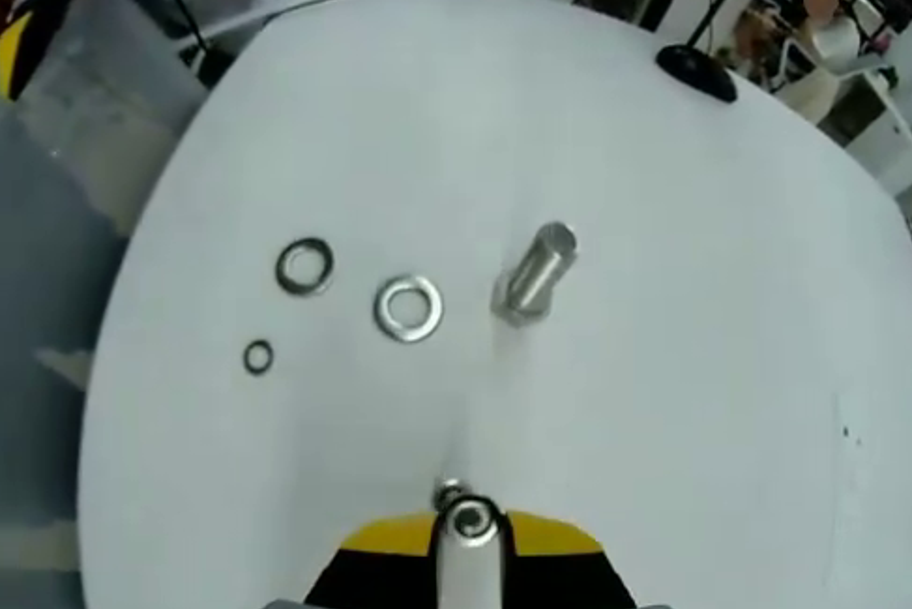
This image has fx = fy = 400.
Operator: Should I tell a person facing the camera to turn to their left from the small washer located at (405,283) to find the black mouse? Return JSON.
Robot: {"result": "yes"}
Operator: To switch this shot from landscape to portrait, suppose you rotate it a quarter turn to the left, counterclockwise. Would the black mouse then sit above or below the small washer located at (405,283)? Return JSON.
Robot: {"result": "above"}
